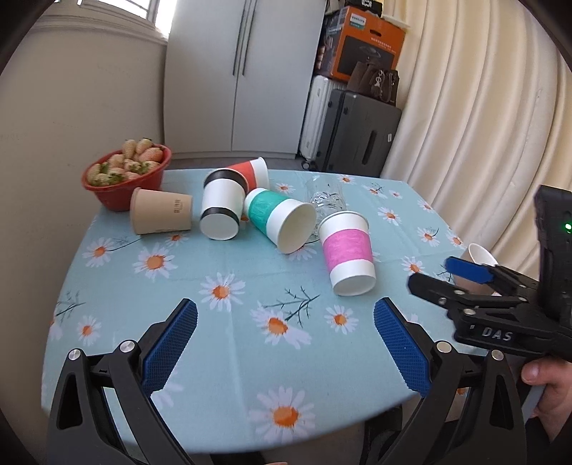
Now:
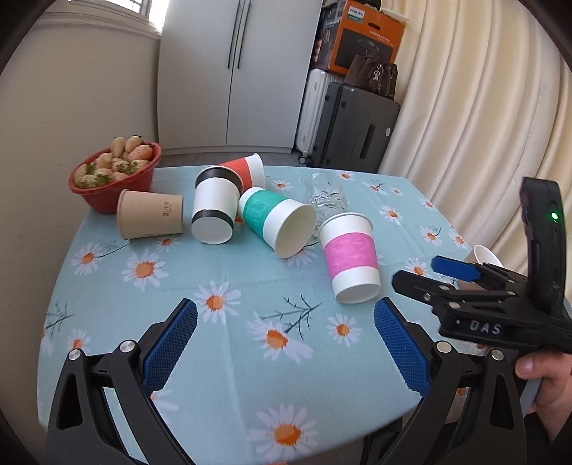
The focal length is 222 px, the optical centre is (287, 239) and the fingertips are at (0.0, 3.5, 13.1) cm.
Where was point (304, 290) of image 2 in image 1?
[304, 283]
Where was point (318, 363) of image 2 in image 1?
[316, 349]
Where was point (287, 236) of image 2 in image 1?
[289, 233]
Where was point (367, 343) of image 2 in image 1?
[363, 332]
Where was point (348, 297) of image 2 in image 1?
[345, 289]
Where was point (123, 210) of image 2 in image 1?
[136, 207]
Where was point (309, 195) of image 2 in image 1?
[310, 196]
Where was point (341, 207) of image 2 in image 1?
[340, 207]
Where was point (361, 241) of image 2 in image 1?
[357, 237]
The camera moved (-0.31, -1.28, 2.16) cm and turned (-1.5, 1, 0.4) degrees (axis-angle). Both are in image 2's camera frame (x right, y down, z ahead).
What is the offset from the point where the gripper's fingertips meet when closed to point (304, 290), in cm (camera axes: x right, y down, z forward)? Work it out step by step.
Match in image 1: (304, 283)
Lens distortion: too large to triangulate
Depth ~ 25.9 cm
Right of the camera ~ 2.0 cm
Down from the camera ~ 6.1 cm
Offset = (right, down, depth) - fingertips = (2.0, 6.1, 25.9) - (0.0, 3.5, 13.1) = (2.0, 2.6, 12.8) cm
Would closing now pinch that exact spot? no
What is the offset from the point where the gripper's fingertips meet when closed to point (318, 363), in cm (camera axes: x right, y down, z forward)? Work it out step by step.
Match in image 1: (316, 349)
Lens distortion: too large to triangulate
Depth ~ 19.5 cm
Right of the camera ~ 3.1 cm
Down from the camera ~ 12.4 cm
Offset = (right, down, depth) - fingertips = (3.1, 12.4, 19.5) - (0.0, 3.5, 13.1) = (3.1, 8.9, 6.4) cm
Would closing now pinch that exact spot? no
